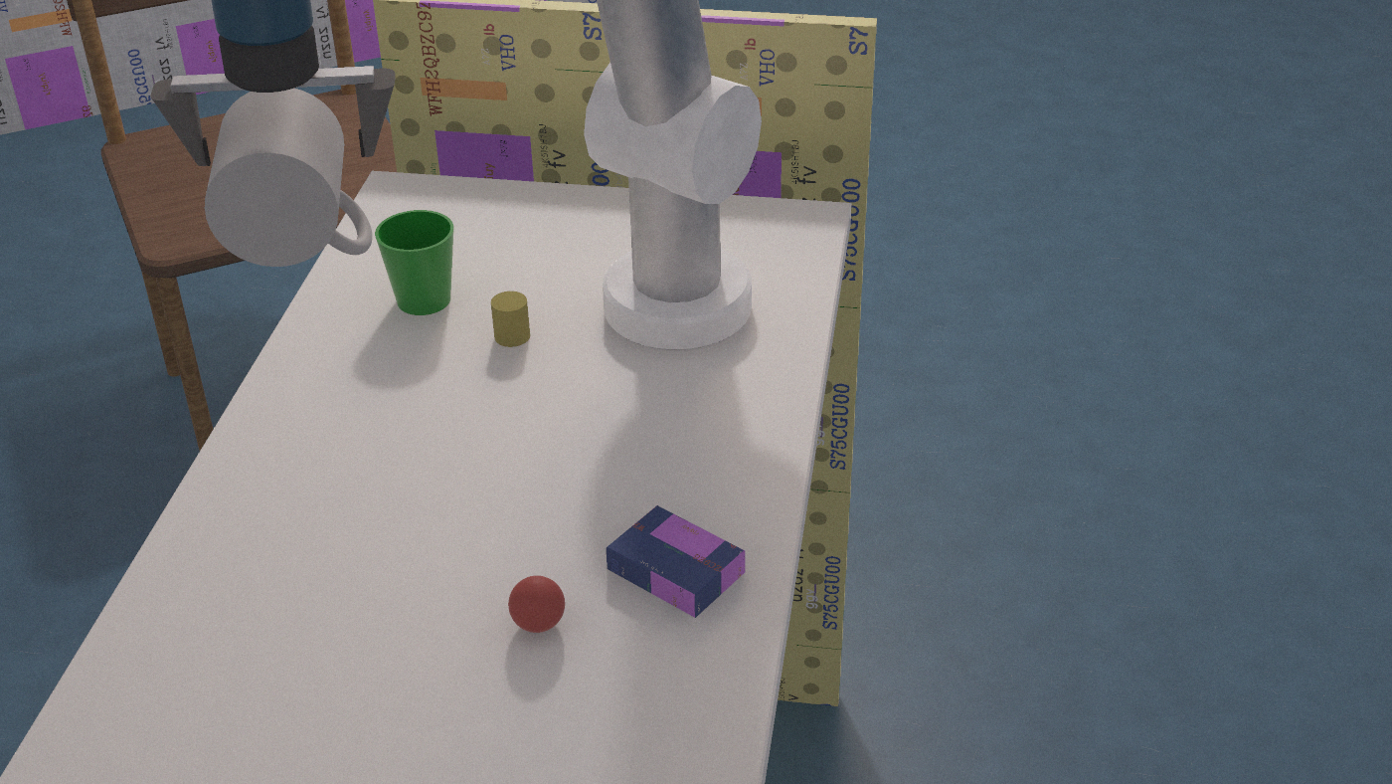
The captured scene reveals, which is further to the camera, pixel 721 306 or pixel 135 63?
pixel 135 63

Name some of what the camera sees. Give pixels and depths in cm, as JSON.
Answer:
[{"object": "cup", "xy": [418, 259], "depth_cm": 149.8}, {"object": "cylinder", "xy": [510, 318], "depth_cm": 148.5}]

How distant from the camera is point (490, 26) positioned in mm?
1751

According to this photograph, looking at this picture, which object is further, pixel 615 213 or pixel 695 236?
pixel 615 213

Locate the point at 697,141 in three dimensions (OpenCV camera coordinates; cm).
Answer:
(0.1, -20.4, 136.4)

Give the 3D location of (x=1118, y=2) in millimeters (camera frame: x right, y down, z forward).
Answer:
(1035, -955, 4092)

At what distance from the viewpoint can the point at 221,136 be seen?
1059 mm

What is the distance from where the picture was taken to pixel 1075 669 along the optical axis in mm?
2346

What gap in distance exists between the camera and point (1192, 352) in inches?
115.67

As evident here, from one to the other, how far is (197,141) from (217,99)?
2.861 m

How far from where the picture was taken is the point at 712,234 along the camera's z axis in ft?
4.830

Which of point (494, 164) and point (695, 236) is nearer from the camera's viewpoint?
point (695, 236)

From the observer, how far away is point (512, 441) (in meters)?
1.397

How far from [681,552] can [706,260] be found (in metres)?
0.330

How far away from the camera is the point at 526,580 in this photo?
1.207 meters

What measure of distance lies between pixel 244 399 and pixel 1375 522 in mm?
1844

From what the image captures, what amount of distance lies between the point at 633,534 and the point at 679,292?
0.298 meters

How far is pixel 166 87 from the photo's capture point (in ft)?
3.370
